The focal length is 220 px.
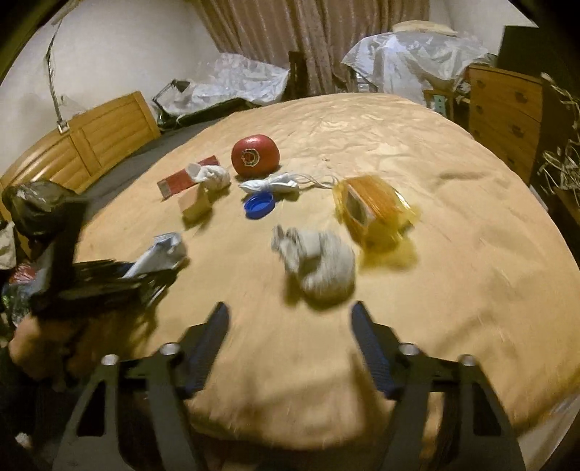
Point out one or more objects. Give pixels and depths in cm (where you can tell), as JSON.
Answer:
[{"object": "grey crumpled tissue wad", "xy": [319, 265], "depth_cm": 16.1}, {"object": "black trash bag", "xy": [36, 207]}]

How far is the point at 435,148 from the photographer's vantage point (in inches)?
12.92

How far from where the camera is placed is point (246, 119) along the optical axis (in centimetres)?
93.7

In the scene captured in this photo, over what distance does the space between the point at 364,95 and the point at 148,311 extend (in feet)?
4.174

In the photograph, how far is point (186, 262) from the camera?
0.235 metres

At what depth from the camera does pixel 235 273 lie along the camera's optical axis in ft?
0.684

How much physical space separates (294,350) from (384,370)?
0.087 meters

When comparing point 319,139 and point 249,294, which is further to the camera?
point 319,139

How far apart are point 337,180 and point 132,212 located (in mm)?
441

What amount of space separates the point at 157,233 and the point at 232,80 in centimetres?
213.6

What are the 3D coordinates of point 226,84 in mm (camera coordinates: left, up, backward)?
(611, 1550, -1677)

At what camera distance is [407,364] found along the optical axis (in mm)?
66

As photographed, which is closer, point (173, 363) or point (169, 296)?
point (173, 363)

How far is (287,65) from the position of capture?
6.150ft

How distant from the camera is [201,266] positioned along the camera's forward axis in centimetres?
22.6

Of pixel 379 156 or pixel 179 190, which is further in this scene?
pixel 179 190

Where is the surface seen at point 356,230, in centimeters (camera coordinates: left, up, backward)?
(-6.4, 1.3, -20.7)

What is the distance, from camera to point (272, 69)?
182.3 cm
